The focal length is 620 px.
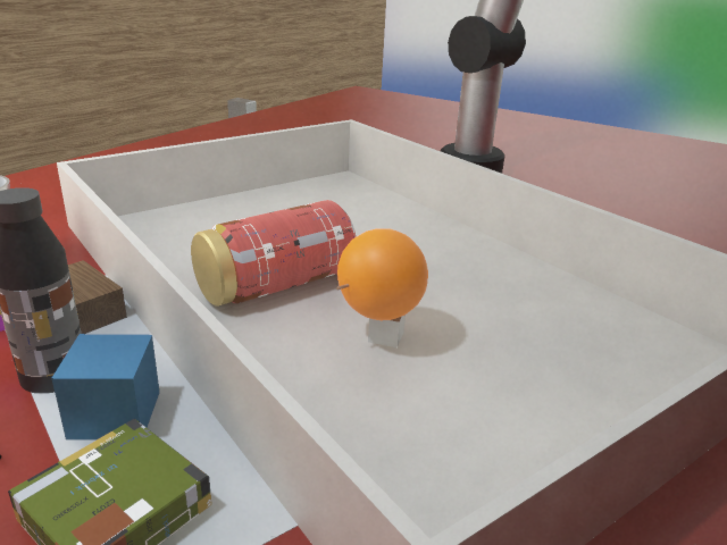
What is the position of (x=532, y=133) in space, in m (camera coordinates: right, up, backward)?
(0.308, 0.255, -1.150)

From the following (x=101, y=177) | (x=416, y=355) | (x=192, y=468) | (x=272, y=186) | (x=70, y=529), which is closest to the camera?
(x=70, y=529)

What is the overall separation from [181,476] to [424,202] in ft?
1.717

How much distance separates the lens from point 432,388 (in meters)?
0.458

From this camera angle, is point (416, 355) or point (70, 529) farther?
point (416, 355)

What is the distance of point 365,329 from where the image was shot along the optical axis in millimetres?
525

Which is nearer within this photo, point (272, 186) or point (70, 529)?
point (70, 529)

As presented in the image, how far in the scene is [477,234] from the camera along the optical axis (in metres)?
0.717

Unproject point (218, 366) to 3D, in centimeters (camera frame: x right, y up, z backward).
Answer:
(-9.2, -6.0, -38.9)

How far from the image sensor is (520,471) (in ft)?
1.278

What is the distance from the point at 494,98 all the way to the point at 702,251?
41.0cm

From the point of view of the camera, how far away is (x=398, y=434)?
1.355 ft

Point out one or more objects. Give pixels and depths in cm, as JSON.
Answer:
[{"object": "jar", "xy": [270, 251], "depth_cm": 52.7}, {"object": "bottle", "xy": [32, 287], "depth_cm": 39.6}, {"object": "box", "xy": [113, 493], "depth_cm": 32.8}, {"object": "block", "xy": [106, 384], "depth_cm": 37.5}]

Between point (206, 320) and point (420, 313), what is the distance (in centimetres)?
22.1

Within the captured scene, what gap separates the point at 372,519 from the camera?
27.3 centimetres

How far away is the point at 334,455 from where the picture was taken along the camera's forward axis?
0.292m

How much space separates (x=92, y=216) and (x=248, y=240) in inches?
6.89

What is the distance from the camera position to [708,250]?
52.6 cm
